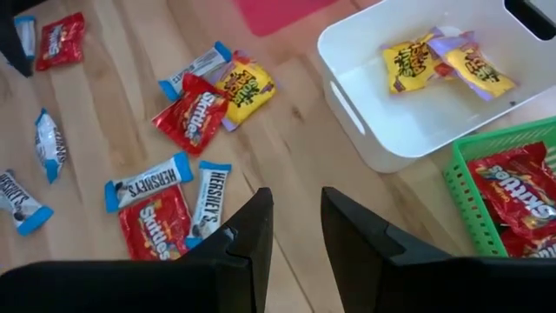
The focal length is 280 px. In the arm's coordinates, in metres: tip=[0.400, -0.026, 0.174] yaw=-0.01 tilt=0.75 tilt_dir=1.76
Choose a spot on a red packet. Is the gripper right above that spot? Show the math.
Red packet: pixel (512, 177)
Spot straight below the gripper: (318, 239)
Error right in the image ≈ 0.171 m
Error up in the image ≈ 0.048 m
Image right, in the arm's axes = (cos(yaw), sin(yaw)) = (cos(-0.01), sin(-0.01)) = (1.000, -0.010)
Image up, in the arm's axes = (-sin(yaw), cos(yaw)) = (0.010, 1.000)
Move = error right × image right + error up × image up = 0.171 × (1.000, -0.010) + 0.048 × (0.010, 1.000) = (0.171, 0.046) m
New position = tip + move = (0.400, -0.026) + (0.171, 0.046) = (0.571, 0.020) m
Length of the move = √(0.171² + 0.046²) = 0.177 m
Lined up (within 0.02 m)? 0.177 ≥ 0.02, so no
